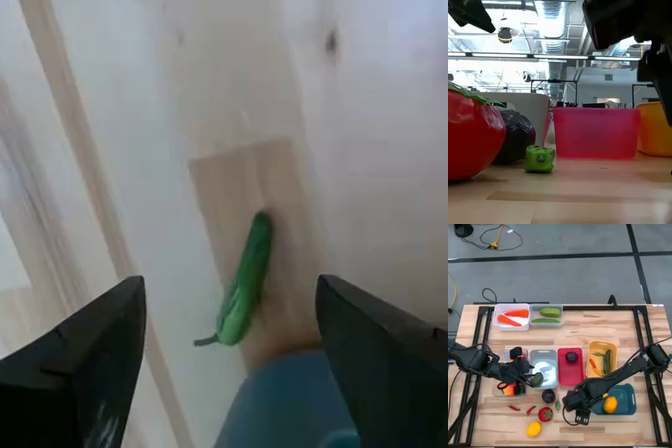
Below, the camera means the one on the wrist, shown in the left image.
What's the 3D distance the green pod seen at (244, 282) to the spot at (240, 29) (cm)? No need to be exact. 9 centimetres
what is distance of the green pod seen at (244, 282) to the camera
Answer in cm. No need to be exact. 15 centimetres
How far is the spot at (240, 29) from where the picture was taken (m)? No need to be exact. 0.13 metres
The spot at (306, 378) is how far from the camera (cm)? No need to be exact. 15 centimetres
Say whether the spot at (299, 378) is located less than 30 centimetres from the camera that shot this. yes
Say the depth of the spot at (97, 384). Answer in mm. 67 millimetres
